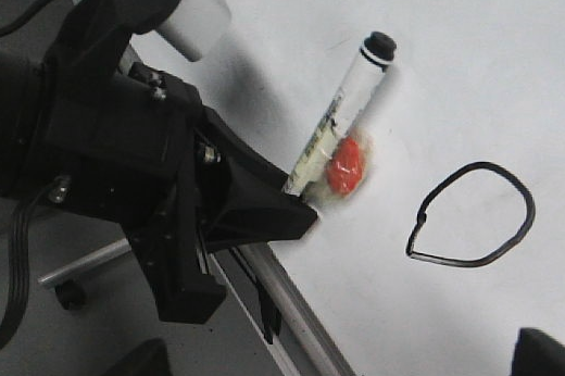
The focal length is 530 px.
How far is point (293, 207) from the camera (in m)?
0.280
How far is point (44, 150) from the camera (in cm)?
19.3
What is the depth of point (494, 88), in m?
0.225
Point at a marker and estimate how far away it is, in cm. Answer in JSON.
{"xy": [364, 76], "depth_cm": 23.7}
